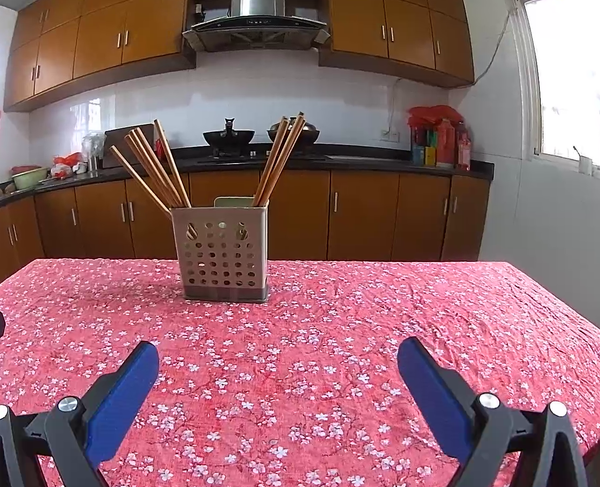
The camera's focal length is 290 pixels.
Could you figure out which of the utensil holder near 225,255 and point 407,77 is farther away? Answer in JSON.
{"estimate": "point 407,77"}

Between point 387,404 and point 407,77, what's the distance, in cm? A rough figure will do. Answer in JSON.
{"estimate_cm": 228}

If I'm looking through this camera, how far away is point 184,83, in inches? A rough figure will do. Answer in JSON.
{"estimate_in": 67}

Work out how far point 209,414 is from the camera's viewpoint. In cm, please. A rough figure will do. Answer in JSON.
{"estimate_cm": 21}

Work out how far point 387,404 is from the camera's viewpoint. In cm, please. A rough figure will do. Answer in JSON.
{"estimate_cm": 23}

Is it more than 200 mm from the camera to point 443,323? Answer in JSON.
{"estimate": true}

